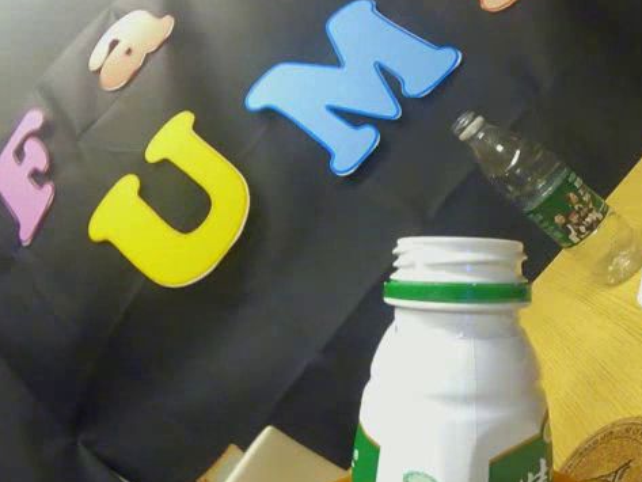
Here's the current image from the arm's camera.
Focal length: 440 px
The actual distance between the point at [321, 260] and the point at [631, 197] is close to 52.0 cm.
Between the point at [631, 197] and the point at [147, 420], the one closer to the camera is the point at [631, 197].
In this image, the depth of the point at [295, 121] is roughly 84.0 cm.
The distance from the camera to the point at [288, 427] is 76.8 cm.
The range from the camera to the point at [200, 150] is 87.7 cm.
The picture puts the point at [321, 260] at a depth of 79.4 cm.
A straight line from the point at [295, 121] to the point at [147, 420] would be 74.1 cm long.
